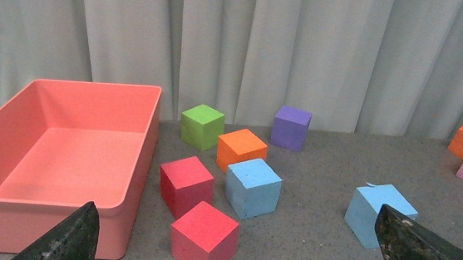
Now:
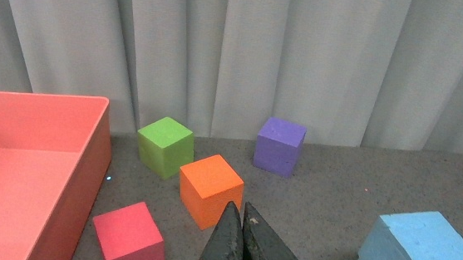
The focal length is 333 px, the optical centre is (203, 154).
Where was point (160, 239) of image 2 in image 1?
[212, 177]
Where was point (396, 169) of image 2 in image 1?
[383, 147]
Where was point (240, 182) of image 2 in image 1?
[265, 146]
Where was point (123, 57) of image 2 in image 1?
[169, 57]
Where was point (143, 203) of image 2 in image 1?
[195, 157]
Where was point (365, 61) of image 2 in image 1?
[356, 62]
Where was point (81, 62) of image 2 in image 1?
[136, 61]
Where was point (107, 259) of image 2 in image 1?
[176, 188]
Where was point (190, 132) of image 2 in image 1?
[222, 114]
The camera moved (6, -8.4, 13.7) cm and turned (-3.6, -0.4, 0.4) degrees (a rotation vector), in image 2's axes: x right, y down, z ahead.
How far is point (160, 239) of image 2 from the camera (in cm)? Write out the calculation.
Same point in image 1: (212, 177)
Lens distortion: small
Corrected for the turn = (212, 177) rotated by (3.6, 0.4, -0.4) degrees = (214, 156)
Shift in y = 156 - 239 = -83 px
Pixels from centre = 156 - 154 = 2 px
Depth = (focal length × move down - pixels from centre × move ahead) / shift = (333 × (-8.4) - 2 × 13.7) / (-83) = (-2797.2 - 27.4) / (-83) = -2824.6 / (-83) = 34.0 cm
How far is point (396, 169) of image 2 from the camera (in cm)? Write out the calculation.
Same point in image 1: (383, 147)
Lens distortion: small
Corrected for the turn = (383, 147) rotated by (3.6, 0.4, -0.4) degrees = (387, 125)
Shift in y = 125 - 169 = -44 px
Pixels from centre = 125 - 154 = -29 px
Depth = (focal length × move down - pixels from centre × move ahead) / shift = (333 × (-8.4) - (-29) × 13.7) / (-44) = (-2797.2 - (-397.3)) / (-44) = -2399.9 / (-44) = 54.5 cm
